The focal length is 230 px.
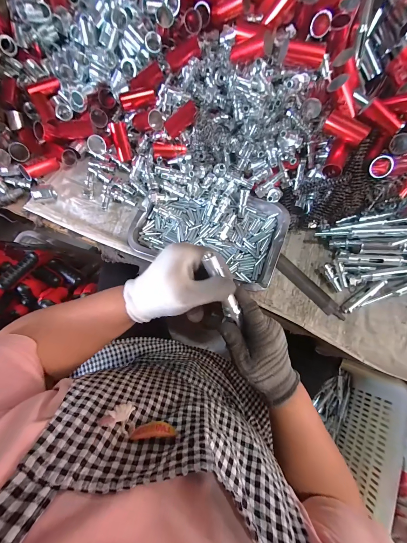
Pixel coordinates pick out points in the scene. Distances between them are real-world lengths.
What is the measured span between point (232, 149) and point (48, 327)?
397 millimetres

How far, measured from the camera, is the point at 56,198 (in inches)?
17.53

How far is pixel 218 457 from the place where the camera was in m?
0.201

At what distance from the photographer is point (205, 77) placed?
407 millimetres

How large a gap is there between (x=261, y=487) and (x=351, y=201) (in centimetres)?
39.6

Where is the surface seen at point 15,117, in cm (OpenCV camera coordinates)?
(-37.6, -30.8, 45.7)

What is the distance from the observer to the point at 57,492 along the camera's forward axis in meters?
0.145

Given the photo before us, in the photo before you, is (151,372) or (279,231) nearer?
(151,372)

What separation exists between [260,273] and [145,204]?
24.0 cm

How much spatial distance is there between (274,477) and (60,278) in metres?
0.613

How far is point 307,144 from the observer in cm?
40.1

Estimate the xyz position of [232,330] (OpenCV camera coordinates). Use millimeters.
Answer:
(36, 73, 283)

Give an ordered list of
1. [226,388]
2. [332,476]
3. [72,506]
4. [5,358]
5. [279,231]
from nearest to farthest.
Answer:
[72,506] < [5,358] < [332,476] < [279,231] < [226,388]

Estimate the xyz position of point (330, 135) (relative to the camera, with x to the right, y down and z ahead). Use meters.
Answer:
(0.222, -0.239, 0.402)

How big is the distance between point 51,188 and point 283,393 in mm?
510

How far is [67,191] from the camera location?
0.451m

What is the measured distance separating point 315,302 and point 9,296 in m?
0.734

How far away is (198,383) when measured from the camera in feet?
1.165

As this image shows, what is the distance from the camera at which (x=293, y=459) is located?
287 millimetres

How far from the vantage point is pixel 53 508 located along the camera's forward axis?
0.452 ft

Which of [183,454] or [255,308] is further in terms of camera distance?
[255,308]

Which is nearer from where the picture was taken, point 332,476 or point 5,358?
point 5,358

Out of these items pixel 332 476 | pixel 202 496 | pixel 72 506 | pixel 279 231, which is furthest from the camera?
pixel 279 231
